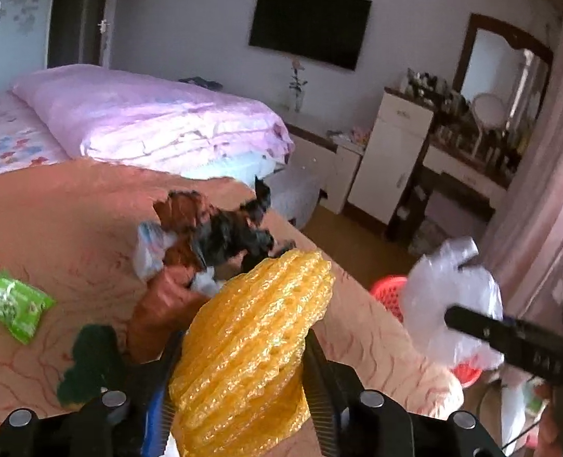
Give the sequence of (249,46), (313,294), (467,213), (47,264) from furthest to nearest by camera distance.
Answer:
(249,46)
(467,213)
(47,264)
(313,294)

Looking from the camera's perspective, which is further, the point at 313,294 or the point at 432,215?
the point at 432,215

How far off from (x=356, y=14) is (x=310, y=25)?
0.34 meters

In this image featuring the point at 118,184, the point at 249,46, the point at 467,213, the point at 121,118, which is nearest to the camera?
the point at 118,184

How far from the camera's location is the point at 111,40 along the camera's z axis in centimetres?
322.3

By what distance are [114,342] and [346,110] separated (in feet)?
6.85

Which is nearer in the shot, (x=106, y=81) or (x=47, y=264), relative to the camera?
(x=47, y=264)

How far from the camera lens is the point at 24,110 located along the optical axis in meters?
1.05

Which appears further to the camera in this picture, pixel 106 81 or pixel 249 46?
pixel 249 46

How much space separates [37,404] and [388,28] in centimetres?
219.1

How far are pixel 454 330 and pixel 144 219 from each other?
0.33m

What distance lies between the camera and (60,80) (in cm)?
113.1

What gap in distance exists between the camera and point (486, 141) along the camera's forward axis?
144.7cm

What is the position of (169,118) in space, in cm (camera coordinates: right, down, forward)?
(-30.2, -31.4, 82.3)

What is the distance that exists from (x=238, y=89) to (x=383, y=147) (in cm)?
143.3

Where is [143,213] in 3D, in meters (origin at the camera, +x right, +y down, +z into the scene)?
(-0.162, -0.020, 0.356)

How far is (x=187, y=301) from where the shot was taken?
183 millimetres

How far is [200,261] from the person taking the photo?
20.8 centimetres

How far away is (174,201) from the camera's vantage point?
231 millimetres

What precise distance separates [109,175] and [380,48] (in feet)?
6.17

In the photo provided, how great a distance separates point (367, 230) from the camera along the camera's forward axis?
1781 mm

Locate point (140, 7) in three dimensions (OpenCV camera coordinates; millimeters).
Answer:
(-1476, -2606, 2767)

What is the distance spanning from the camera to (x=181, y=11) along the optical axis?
2.49m
